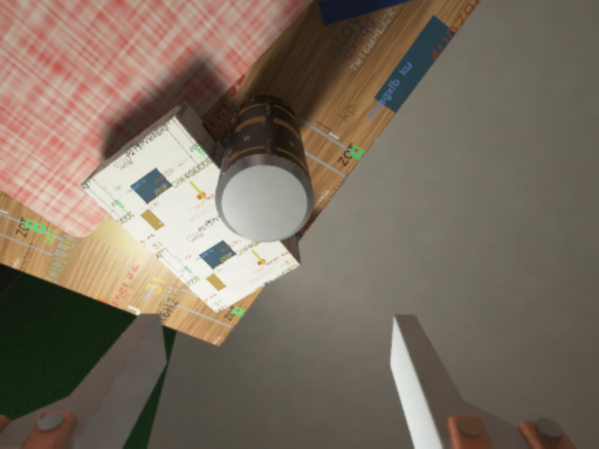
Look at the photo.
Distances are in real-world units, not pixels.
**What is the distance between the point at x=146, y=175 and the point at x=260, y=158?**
5.2 inches

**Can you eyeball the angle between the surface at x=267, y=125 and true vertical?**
0 deg

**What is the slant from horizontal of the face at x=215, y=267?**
0 deg

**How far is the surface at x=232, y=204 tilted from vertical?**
90 deg

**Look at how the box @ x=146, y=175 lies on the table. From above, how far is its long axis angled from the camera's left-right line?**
57 deg

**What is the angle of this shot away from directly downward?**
31 deg

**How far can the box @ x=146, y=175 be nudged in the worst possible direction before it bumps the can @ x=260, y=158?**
0.4 inches

